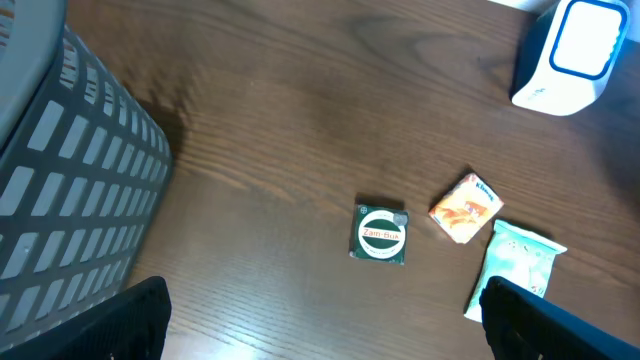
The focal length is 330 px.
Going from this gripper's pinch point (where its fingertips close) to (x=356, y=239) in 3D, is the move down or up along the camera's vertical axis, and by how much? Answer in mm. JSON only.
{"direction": "down", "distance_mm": 36}

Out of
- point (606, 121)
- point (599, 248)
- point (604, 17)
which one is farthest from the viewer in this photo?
point (606, 121)

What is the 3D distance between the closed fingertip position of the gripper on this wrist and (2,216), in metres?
0.167

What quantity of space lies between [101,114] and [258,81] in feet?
0.803

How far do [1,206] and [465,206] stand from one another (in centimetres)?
40.6

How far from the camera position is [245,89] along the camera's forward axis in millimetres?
428

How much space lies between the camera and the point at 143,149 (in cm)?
28.5

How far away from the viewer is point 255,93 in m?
0.428

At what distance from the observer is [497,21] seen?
1.526 feet

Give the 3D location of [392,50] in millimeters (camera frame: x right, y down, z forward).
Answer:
(98, -180, 449)

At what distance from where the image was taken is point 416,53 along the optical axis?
45.0cm

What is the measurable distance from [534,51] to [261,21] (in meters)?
0.361

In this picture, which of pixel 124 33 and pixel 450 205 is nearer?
pixel 450 205

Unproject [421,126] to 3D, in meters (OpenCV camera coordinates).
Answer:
(0.134, -0.072, 0.435)

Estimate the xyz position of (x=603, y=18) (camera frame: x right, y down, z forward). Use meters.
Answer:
(0.331, -0.190, 0.378)

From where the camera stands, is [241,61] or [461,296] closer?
[461,296]

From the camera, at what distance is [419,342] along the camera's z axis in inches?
15.49

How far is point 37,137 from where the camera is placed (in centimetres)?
16.2

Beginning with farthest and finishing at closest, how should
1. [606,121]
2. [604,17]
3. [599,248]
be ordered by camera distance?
[606,121] > [599,248] > [604,17]

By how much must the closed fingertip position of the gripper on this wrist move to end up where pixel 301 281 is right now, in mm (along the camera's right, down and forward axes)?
(-23, 89, 301)

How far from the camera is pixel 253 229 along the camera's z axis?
40.2 cm

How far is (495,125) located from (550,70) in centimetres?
8.8

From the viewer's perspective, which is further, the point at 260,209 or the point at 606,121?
the point at 606,121

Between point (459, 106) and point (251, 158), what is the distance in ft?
0.947

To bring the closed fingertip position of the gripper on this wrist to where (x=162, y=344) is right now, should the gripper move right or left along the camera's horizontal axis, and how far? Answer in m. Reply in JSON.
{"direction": "left", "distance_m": 0.046}

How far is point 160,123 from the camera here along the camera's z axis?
1.357 ft

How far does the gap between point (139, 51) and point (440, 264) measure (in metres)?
0.480
